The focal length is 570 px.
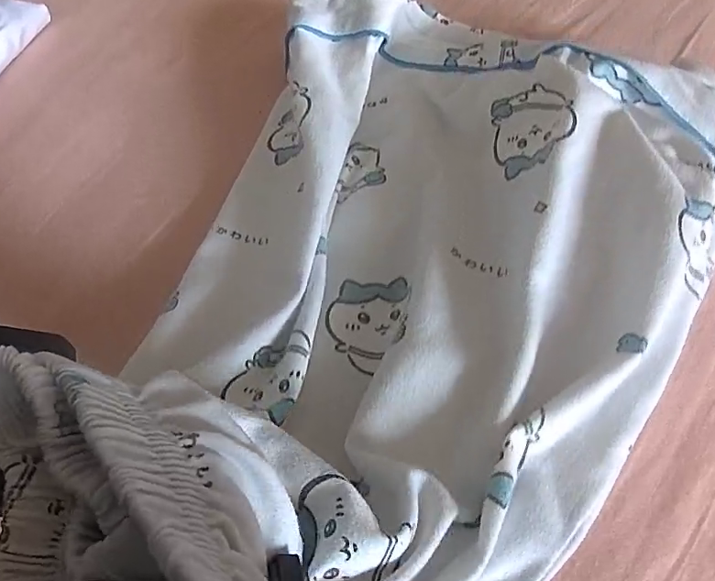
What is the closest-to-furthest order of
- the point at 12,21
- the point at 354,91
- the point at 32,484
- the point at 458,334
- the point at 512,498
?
1. the point at 32,484
2. the point at 512,498
3. the point at 458,334
4. the point at 354,91
5. the point at 12,21

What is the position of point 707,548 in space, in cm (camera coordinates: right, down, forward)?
(13.6, 8.4, 16.6)

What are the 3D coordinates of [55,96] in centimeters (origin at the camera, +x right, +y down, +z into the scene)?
(-18.0, -13.3, 30.8)

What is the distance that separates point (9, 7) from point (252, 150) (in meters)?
0.254

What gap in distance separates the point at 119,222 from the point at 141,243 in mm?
20

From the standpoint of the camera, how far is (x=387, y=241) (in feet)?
0.675

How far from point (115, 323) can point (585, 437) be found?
0.185 meters

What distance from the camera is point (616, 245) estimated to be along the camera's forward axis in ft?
0.651

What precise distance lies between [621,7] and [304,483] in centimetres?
31.2

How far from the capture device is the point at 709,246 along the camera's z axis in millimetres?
201

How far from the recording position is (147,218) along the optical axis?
244 millimetres

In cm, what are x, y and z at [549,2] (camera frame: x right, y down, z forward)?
(11.6, -17.0, 28.4)

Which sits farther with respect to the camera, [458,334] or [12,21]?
[12,21]

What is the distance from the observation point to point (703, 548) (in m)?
0.166

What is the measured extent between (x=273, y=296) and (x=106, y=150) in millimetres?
151

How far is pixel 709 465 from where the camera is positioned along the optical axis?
179 mm

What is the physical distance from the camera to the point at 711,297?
0.679 ft

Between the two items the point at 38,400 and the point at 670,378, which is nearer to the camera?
the point at 38,400

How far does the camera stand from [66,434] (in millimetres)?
99

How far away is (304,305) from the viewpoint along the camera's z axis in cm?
18.9

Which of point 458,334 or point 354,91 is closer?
point 458,334

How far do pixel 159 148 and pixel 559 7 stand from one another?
0.768 feet

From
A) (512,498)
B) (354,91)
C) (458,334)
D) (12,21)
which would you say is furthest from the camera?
(12,21)
